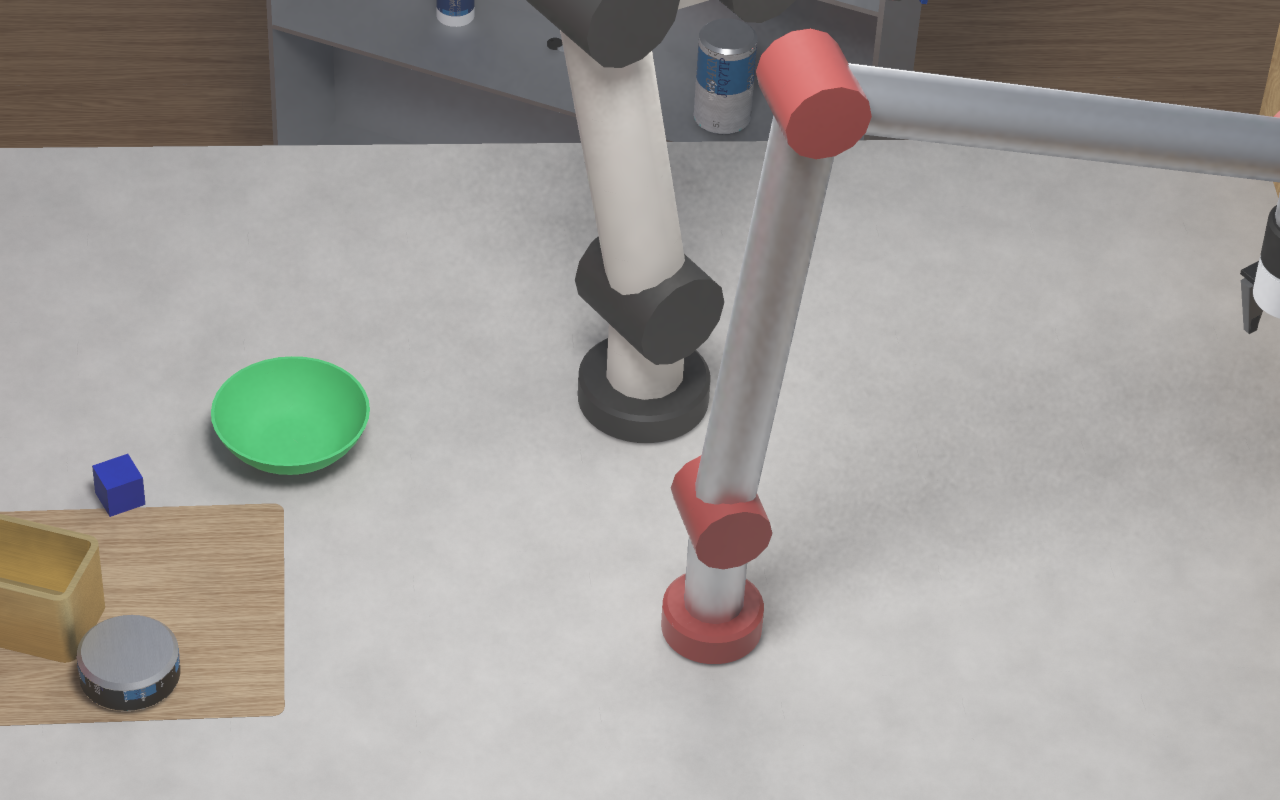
<question>Compute the depth of the bowl at 290,414 in camera coordinates. Answer in feet. Digits only.</question>
<answer>9.6</answer>
<question>At what distance from the camera does the block at 118,485 appear (feet)? Digits only.</question>
<answer>9.2</answer>
<question>What's the camera's distance to the can at 128,663 (feet)? Digits only.</question>
<answer>8.7</answer>
<question>depth of the point at 721,659
Answer in feet. Digits only.</question>
<answer>9.0</answer>
<question>Distance between the bowl at 290,414 and the can at 128,663 please
Answer in feet. Digits only.</question>
<answer>1.2</answer>
<question>Find the real distance, not the image one, between the block at 118,485 and the point at 694,312. Answer in feet. Digits only.</question>
<answer>1.8</answer>
<question>Camera distance of the point at 681,647 (feet)? Digits only.</question>
<answer>9.0</answer>
